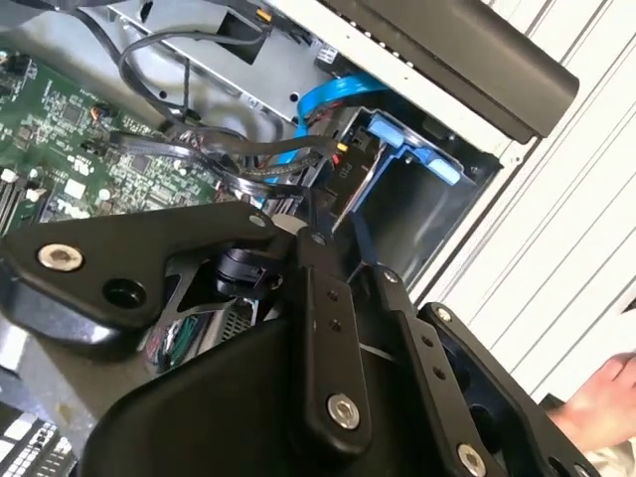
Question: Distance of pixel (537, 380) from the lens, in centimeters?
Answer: 41.4 centimeters

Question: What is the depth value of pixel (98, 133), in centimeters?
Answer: 30.2 centimeters

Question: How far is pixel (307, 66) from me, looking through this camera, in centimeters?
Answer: 21.9 centimeters

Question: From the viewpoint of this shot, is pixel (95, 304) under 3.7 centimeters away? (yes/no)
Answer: no

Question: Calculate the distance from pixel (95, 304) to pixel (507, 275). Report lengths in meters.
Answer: 0.377 meters

